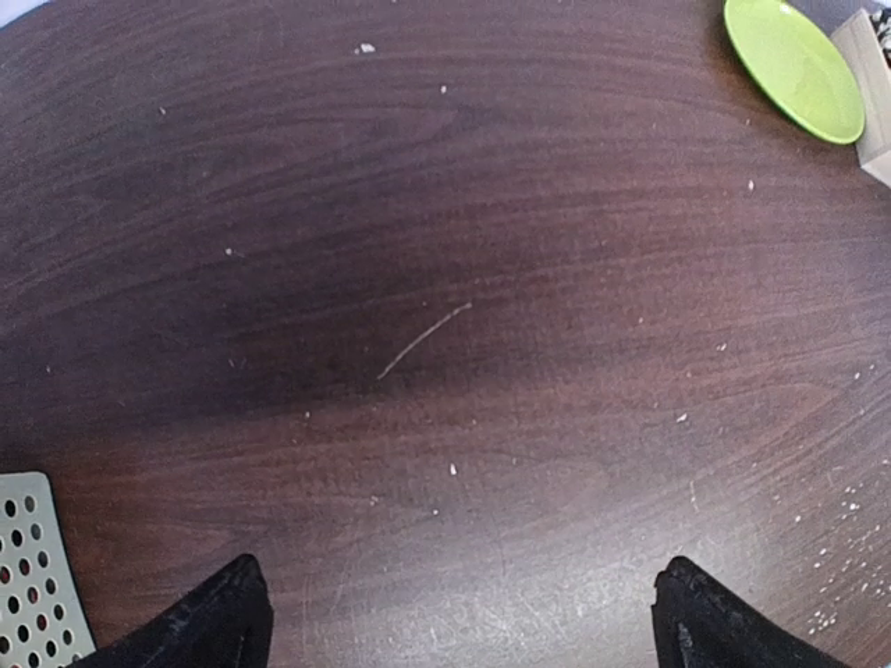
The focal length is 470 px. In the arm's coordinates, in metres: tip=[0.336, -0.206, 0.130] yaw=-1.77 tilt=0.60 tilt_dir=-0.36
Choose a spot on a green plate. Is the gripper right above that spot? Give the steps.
Green plate: pixel (794, 61)
Spot straight below the gripper: (434, 505)
Gap right in the image ≈ 0.285 m
Gap up in the image ≈ 0.315 m
Image right, in the arm's axes = (cos(yaw), sin(yaw)) = (cos(-1.77), sin(-1.77)) = (-0.198, -0.980)
Image up, in the arm's axes = (-sin(yaw), cos(yaw)) = (0.980, -0.198)
Move = gap right × image right + gap up × image up = 0.285 × (-0.198, -0.980) + 0.315 × (0.980, -0.198) = (0.252, -0.342) m
Target = tip + move = (0.336, -0.206) + (0.252, -0.342) = (0.588, -0.548) m
Distance to move = √(0.252² + (-0.342)²) = 0.425 m
Lined up (within 0.02 m)? 0.425 ≥ 0.02, so no
